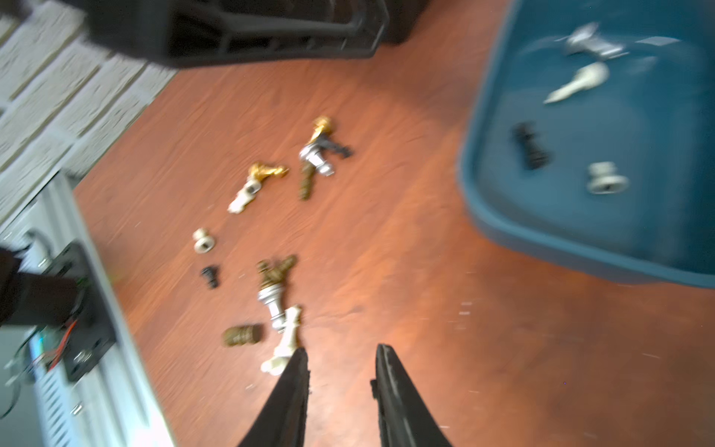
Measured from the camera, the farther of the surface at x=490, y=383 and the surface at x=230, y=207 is the surface at x=230, y=207.
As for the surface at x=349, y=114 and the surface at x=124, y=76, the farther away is the surface at x=124, y=76.
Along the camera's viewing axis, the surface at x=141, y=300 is 311mm out.
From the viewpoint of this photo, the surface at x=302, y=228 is 276mm away.
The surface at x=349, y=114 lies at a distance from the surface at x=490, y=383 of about 286mm.
